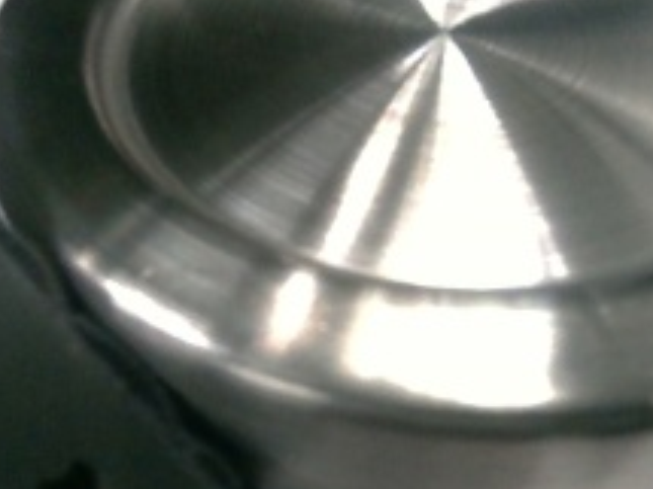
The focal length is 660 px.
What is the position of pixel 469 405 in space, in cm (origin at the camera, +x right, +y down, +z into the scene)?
(0.8, 0.9, 3.8)

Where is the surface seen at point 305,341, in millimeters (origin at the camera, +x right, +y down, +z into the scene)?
(-1, 6, 40)

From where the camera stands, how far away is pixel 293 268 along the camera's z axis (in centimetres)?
4.4

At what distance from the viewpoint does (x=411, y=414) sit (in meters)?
0.04

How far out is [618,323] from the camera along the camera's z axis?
0.137ft

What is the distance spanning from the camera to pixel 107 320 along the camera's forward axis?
0.141 ft

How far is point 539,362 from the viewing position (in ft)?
0.13

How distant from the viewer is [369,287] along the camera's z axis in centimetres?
4.3

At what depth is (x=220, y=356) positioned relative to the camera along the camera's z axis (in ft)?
0.13

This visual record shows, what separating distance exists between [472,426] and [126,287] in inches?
0.92

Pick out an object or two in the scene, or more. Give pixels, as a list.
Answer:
- smooth cylindrical side wall (487,472)

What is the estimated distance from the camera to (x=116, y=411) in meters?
0.06
